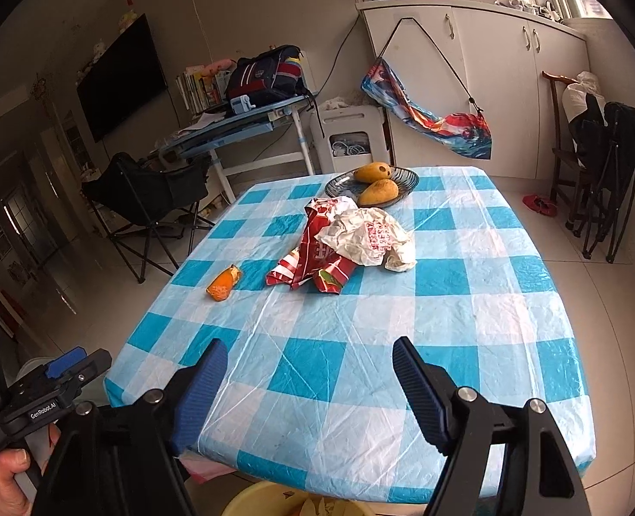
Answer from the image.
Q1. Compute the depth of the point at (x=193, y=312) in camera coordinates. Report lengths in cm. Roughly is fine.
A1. 29 cm

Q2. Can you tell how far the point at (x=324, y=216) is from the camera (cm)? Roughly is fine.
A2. 31 cm

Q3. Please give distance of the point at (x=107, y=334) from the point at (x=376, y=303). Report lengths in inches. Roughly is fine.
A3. 55 in

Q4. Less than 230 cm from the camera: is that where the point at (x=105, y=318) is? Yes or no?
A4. yes

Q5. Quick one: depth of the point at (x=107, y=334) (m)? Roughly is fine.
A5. 1.00 m

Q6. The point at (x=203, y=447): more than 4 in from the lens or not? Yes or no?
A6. yes

